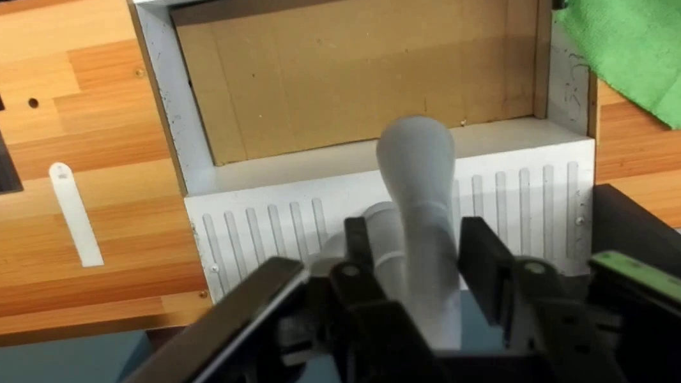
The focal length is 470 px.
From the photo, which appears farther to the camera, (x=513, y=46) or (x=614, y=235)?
(x=513, y=46)

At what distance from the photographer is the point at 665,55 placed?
32.8cm

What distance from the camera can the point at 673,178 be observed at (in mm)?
367

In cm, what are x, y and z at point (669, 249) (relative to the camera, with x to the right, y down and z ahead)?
(20.3, 3.6, 28.9)

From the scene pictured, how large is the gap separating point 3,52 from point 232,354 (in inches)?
13.65

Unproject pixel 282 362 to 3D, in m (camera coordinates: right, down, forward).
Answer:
(-0.015, 0.043, 0.118)

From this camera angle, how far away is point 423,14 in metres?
0.421

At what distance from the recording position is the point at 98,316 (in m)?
0.405

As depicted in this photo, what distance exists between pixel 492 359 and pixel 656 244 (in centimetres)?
27.1

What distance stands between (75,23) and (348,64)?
220 millimetres

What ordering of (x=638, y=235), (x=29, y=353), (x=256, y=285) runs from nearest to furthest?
(x=256, y=285) → (x=638, y=235) → (x=29, y=353)

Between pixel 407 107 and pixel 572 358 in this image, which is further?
pixel 407 107

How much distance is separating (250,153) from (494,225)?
239 mm

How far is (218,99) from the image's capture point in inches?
17.43

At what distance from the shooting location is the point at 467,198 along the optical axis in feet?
1.218

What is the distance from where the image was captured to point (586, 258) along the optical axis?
1.278 feet

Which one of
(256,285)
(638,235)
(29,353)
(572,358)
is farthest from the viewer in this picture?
(29,353)

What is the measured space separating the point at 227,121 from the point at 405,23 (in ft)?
0.619

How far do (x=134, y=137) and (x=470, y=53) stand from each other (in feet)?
0.979

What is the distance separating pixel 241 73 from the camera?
1.429 ft

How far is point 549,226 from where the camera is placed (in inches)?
14.99

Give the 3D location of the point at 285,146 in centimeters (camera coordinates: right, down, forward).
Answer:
(-5.4, -4.4, 46.2)

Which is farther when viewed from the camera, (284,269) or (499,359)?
(284,269)
